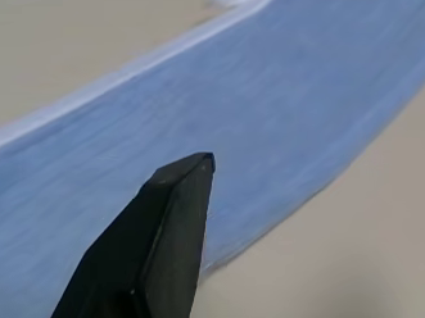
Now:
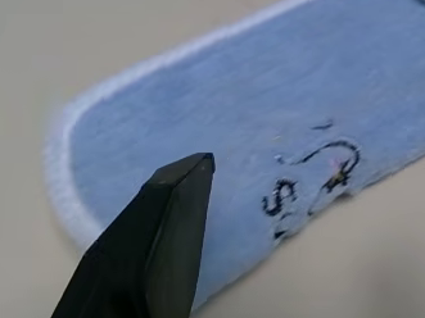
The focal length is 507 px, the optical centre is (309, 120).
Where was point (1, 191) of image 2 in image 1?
out of view
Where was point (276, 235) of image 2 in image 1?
hidden
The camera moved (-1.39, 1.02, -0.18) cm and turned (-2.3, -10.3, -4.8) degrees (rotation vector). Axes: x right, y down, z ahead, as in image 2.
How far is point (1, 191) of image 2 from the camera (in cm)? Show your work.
In image 1: out of view, so can't triangulate
Estimated depth: about 19.6 cm
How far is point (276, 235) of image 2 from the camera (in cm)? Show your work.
In image 1: hidden, so can't triangulate
Estimated depth: about 18.6 cm
